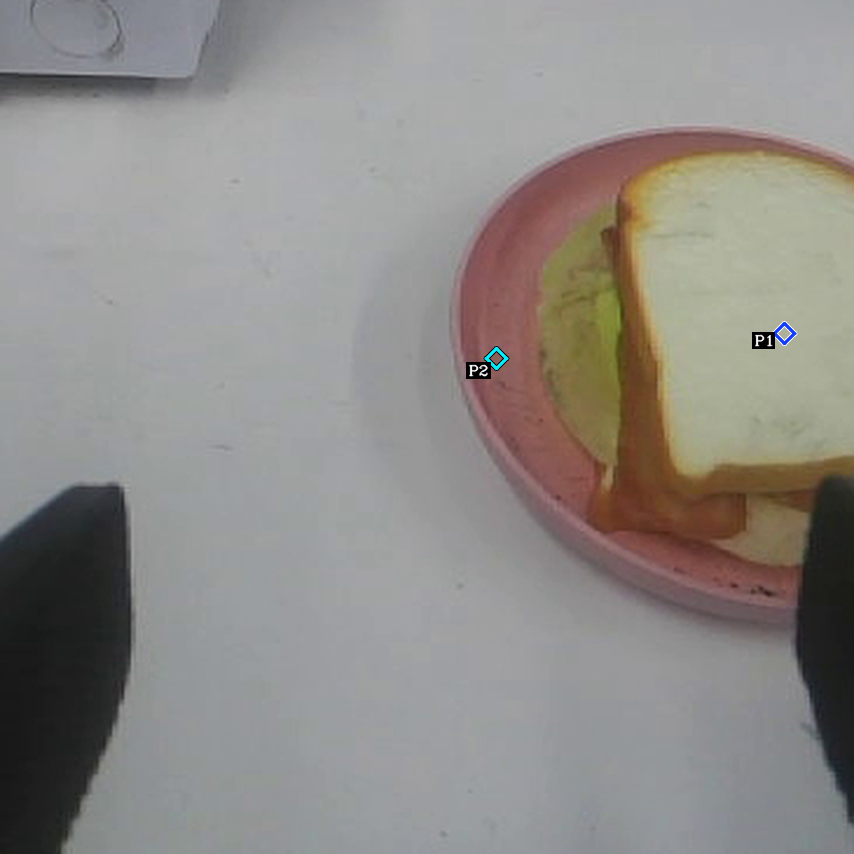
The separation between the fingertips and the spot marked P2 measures 30.4 centimeters.
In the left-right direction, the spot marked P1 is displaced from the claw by 11.0 centimeters right.
